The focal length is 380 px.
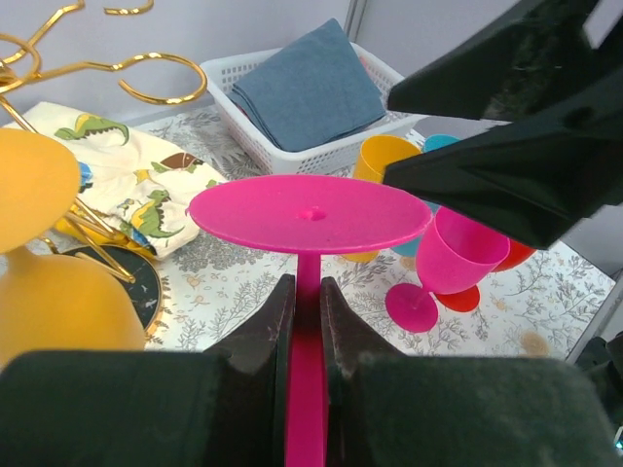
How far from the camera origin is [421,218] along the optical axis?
0.114 metres

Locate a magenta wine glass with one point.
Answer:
(310,212)

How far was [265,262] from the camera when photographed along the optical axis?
51.5 centimetres

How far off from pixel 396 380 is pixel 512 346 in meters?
0.553

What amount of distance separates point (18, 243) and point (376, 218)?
12.6cm

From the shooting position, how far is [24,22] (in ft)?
1.555

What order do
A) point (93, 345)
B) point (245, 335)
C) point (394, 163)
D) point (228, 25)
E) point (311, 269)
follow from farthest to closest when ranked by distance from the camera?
point (228, 25)
point (93, 345)
point (394, 163)
point (311, 269)
point (245, 335)

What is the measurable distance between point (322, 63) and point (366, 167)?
0.325 metres

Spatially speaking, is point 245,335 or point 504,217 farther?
point 504,217

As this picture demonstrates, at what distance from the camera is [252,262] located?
511 mm

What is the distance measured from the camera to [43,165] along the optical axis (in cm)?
15.7

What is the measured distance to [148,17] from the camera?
0.564 m

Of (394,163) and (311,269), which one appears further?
(394,163)

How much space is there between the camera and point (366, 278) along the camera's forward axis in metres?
0.529

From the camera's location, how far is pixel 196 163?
21.60 inches

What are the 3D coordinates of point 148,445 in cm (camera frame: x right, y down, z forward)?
(-1.3, 1.6, 3.0)

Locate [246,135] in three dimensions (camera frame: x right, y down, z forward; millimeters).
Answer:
(-99, -152, 559)

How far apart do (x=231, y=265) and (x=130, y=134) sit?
9.77 inches
